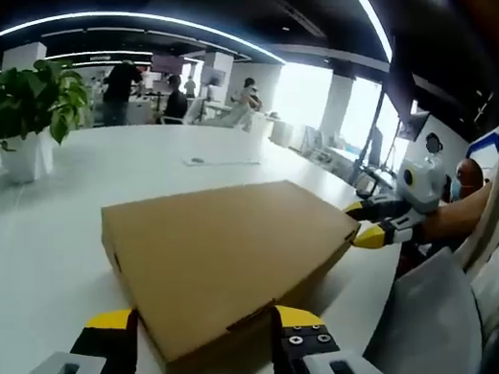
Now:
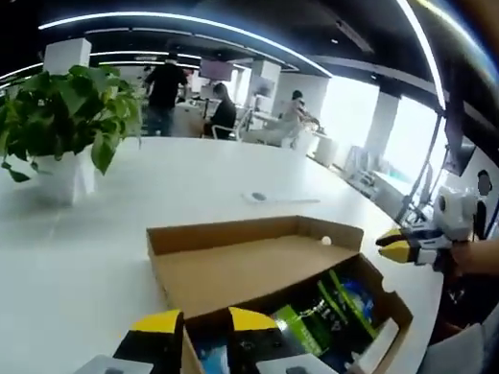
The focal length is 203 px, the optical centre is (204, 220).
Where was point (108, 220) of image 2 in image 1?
[64, 187]
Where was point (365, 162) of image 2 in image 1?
[320, 141]
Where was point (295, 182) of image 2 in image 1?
[236, 151]
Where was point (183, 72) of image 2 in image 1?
[137, 69]
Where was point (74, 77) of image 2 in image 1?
[37, 70]
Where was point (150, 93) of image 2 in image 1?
[104, 92]
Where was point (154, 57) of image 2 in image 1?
[108, 56]
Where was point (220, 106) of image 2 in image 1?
[171, 98]
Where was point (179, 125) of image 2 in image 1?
[132, 119]
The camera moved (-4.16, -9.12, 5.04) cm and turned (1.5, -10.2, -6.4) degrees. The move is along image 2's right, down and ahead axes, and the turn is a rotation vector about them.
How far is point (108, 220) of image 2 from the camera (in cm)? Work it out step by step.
Same point in image 1: (64, 187)
Lens distortion: too large to triangulate
Depth by eye ≈ 36.3 cm
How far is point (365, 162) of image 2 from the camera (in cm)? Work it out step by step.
Same point in image 1: (320, 141)
Lens distortion: too large to triangulate
Depth by eye ≈ 243.7 cm
